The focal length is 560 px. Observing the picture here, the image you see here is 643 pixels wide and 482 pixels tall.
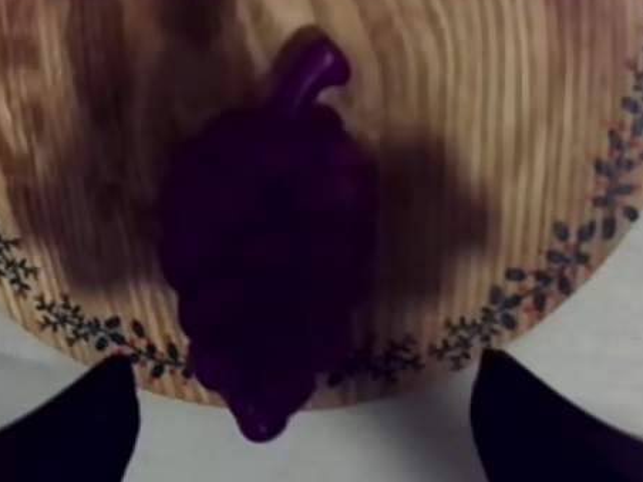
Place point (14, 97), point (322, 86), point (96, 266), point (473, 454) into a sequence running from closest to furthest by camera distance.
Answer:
point (322, 86) < point (14, 97) < point (96, 266) < point (473, 454)

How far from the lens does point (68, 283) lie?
195mm

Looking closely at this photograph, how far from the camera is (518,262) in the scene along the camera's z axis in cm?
18.5

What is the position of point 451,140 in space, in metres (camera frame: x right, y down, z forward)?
(0.042, -0.033, 0.175)

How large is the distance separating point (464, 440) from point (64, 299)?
179 mm

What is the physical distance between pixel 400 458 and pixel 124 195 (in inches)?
6.38

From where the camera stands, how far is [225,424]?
228 millimetres

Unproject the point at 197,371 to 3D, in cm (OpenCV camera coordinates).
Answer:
(-4.0, 4.2, 17.3)

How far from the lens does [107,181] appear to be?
0.604 feet

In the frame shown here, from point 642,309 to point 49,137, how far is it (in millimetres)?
241

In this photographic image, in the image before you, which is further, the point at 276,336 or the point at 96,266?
the point at 96,266

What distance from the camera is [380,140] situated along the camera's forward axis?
0.578 feet

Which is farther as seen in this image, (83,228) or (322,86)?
(83,228)

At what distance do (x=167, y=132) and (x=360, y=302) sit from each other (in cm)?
8.9

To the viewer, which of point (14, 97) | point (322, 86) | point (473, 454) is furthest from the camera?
point (473, 454)

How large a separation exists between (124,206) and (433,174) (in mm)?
107

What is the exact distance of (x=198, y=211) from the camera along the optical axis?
14.4cm

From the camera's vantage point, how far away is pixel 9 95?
17.1 centimetres

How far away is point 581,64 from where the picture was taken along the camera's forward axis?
159 millimetres

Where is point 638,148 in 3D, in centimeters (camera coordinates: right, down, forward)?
(10.8, -3.2, 16.5)

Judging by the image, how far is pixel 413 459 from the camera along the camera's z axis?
0.769 feet

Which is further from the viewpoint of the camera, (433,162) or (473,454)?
(473,454)

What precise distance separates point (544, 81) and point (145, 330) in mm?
167
